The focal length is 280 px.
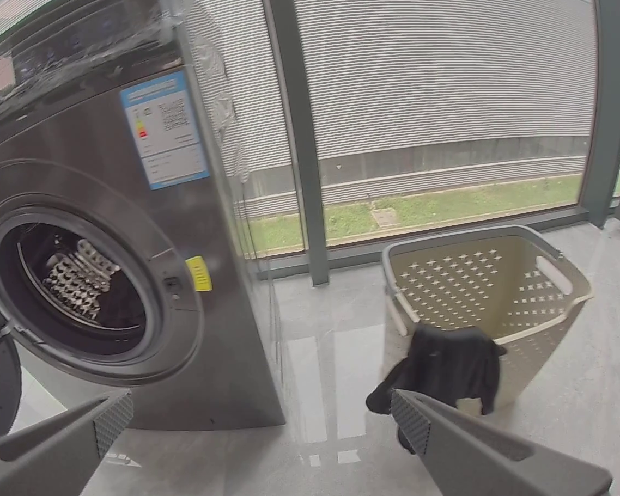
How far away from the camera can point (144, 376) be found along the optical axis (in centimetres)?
45.7

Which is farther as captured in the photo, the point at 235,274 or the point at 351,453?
the point at 351,453

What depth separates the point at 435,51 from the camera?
0.768m

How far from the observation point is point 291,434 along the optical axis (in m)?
0.596

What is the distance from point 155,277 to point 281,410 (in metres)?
0.409

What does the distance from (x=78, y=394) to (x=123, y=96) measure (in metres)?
0.671

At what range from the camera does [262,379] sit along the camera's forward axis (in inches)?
19.06

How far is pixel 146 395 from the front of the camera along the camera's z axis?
483mm

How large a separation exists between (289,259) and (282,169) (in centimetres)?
36.2

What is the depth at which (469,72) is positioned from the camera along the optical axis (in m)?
0.828

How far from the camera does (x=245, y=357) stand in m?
0.445

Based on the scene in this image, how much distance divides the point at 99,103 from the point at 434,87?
959 mm

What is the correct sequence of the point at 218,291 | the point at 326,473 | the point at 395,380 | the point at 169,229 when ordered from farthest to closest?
the point at 326,473
the point at 395,380
the point at 218,291
the point at 169,229

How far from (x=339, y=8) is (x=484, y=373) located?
92.5 cm

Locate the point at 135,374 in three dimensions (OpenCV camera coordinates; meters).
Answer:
(-0.329, 0.250, 0.452)

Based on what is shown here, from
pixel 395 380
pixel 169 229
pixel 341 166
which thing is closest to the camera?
pixel 169 229

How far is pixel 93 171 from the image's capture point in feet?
0.824

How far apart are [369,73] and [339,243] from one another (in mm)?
617

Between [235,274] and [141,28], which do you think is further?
[235,274]

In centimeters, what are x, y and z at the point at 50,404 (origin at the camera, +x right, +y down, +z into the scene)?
(-81.7, 52.3, 59.8)

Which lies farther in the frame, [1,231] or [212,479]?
[212,479]

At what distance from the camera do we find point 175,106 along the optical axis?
237 millimetres

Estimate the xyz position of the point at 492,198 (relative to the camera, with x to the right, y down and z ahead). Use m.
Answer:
(0.789, -0.209, 1.132)
